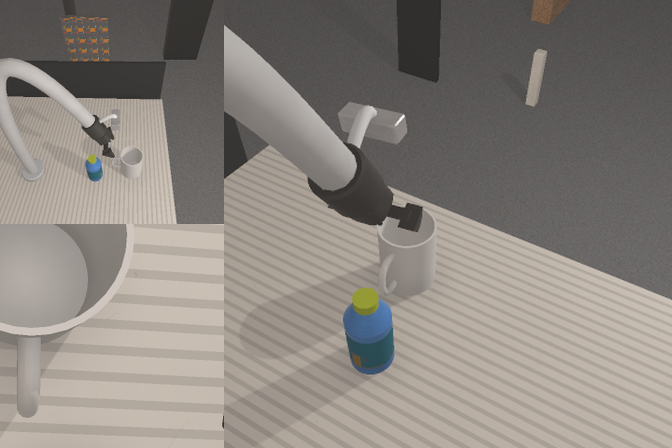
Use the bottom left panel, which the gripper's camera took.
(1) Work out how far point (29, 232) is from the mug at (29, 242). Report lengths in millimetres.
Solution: roughly 6 millimetres
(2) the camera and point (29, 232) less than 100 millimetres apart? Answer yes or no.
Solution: no
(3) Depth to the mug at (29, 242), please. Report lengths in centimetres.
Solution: The depth is 28.5 centimetres.
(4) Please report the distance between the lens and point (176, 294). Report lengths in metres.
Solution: Estimated at 0.306 metres.
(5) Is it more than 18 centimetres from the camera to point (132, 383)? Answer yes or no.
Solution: yes
